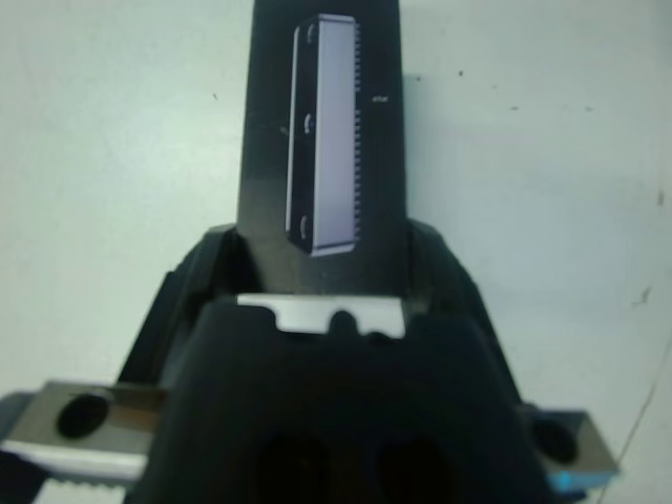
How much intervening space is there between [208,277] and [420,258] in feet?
0.195

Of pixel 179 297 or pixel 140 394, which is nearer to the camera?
pixel 140 394

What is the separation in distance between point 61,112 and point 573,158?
0.914 ft

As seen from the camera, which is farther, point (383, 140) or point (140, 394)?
point (383, 140)

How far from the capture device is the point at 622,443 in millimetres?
158

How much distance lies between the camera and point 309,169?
0.341 feet

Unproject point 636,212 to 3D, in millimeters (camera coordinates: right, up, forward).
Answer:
(160, 20, 151)

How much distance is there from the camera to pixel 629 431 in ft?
0.516

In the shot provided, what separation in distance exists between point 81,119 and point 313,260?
0.173 meters

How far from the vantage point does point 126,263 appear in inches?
7.02

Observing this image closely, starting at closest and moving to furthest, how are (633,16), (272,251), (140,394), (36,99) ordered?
(140,394) < (272,251) < (633,16) < (36,99)

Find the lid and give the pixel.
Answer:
[326,135]

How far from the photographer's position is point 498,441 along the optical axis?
0.042 meters

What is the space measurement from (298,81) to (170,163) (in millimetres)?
99

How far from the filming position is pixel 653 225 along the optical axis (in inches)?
5.92

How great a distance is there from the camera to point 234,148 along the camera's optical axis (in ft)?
0.552

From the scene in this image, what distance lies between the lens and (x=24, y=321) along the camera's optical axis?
0.187m

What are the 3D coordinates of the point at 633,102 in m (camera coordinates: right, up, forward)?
(0.157, 0.075, 0.148)
